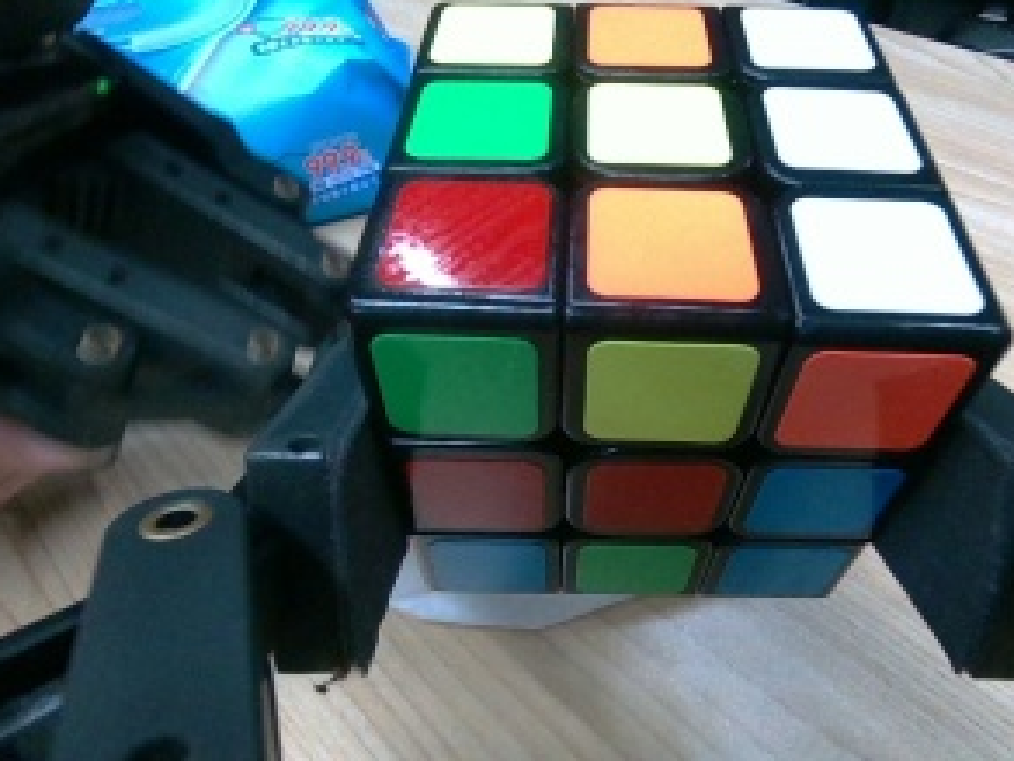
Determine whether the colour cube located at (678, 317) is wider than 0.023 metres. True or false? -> true
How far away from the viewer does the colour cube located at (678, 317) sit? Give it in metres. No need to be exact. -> ~0.06 metres
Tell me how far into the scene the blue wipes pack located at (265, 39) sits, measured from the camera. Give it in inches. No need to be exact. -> ~11 inches
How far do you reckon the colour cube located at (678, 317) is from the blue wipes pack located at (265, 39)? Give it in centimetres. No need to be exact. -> ~26 centimetres
